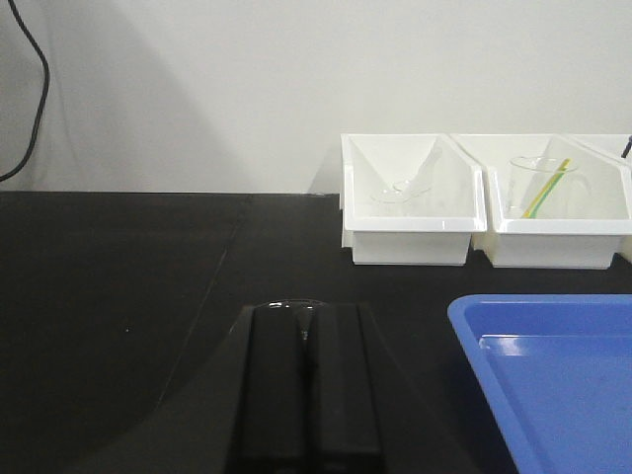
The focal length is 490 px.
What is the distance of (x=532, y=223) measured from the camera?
1.698 ft

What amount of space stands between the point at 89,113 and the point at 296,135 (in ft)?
1.107

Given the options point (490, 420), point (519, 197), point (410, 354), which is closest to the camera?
point (490, 420)

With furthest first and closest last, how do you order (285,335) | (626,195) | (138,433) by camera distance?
(626,195) > (285,335) > (138,433)

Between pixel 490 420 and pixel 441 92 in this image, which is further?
pixel 441 92

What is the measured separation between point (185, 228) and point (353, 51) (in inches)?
14.30

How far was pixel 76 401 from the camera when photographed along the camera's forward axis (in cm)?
36.8

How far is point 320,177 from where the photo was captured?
2.642ft

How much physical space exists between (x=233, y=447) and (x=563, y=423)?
35.2 cm

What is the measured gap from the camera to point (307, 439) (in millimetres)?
72

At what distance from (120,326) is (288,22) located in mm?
498

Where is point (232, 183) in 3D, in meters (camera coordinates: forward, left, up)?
(0.817, 0.124, 0.056)

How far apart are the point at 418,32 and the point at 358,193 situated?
308mm

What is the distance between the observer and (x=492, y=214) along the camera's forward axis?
1.719 feet

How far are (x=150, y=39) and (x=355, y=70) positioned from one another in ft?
1.037

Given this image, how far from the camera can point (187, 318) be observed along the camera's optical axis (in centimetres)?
46.9

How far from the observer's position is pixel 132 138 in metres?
0.798

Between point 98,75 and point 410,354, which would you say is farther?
point 98,75

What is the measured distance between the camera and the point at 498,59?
0.729m

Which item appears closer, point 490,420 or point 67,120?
point 490,420

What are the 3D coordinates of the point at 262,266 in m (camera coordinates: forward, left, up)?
(0.567, 0.051, -0.058)

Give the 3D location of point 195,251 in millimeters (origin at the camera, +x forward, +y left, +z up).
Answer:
(607, 139, -44)

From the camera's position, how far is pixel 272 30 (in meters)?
0.730
